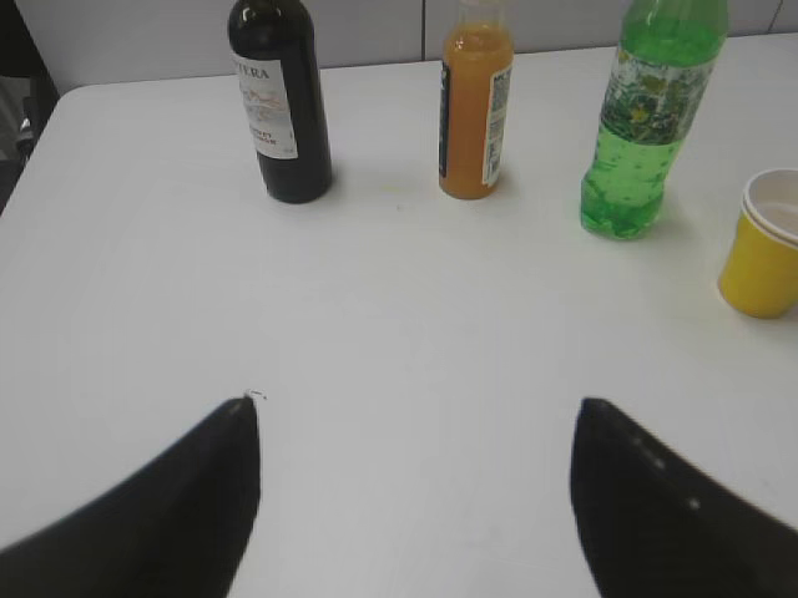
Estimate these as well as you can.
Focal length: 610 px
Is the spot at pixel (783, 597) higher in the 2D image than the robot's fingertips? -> No
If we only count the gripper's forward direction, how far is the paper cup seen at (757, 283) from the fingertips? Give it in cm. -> 26.8cm
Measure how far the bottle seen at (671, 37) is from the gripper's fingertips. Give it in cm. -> 31.6cm
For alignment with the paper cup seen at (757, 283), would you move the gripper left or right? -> Right
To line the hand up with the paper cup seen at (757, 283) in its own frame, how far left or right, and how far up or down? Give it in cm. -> 22.2cm to the right / 6.7cm down
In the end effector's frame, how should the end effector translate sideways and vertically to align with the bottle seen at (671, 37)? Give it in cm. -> 14.6cm to the right / 7.9cm up
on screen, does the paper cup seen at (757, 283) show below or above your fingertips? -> Above
